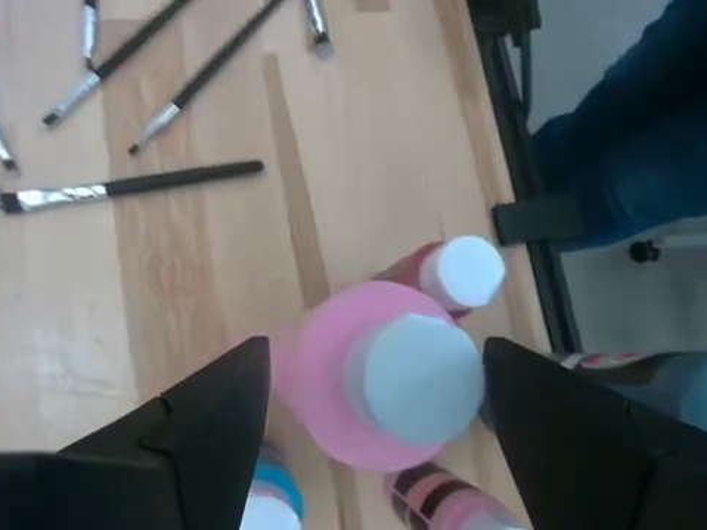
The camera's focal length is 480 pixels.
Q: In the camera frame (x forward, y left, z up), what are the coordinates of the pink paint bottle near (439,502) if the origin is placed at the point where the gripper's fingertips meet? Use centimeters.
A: (8.6, -3.0, -7.7)
